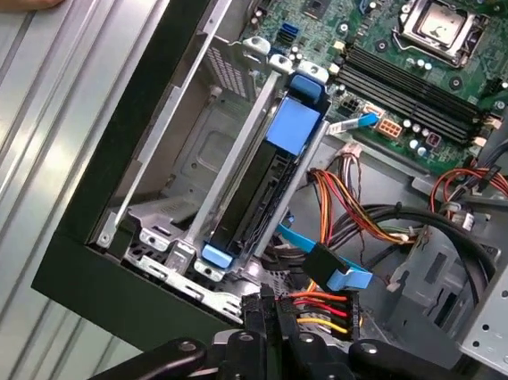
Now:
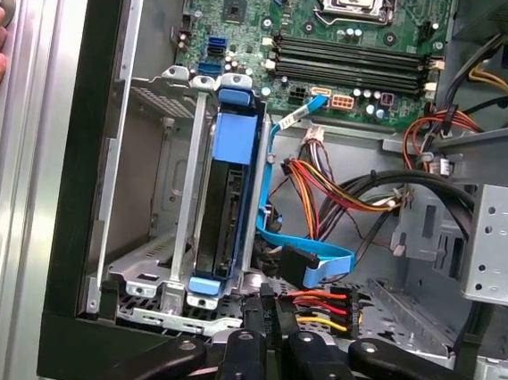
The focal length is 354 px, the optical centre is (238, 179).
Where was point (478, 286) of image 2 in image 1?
[476, 343]
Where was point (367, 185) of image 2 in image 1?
[388, 214]
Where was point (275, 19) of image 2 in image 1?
[352, 26]
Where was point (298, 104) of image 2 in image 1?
[346, 116]
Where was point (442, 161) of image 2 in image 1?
[468, 215]
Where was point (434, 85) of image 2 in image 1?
[483, 141]
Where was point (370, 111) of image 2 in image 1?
[412, 146]
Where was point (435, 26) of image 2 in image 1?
[504, 85]
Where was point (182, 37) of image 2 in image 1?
[258, 13]
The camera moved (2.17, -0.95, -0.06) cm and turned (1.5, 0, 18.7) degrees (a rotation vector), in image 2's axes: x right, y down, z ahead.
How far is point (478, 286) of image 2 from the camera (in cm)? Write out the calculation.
Same point in image 1: (476, 343)
Lens distortion: small
Without the rotation = (476, 343) rotated by (-1.5, 0, -18.7) degrees = (520, 268)
Shift in x = 520 - 478 = 42 px
Pixels from centre = 520 - 238 = 282 px
Depth = (focal length * move right - pixels from centre * move ahead) / shift = (354 * 2.17 - 282 * (-0.06)) / 42 = (768.18 - (-16.92)) / 42 = 785.1 / 42 = 18.7 cm
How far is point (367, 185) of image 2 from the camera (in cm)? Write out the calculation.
Same point in image 1: (388, 214)
Lens distortion: small
Without the rotation = (388, 214) rotated by (-1.5, 0, -18.7) degrees = (393, 173)
Shift in x = 393 - 367 = 26 px
Pixels from centre = 393 - 238 = 155 px
Depth = (focal length * move right - pixels from centre * move ahead) / shift = (354 * 2.17 - 155 * (-0.06)) / 26 = (768.18 - (-9.3)) / 26 = 777.48 / 26 = 29.9 cm
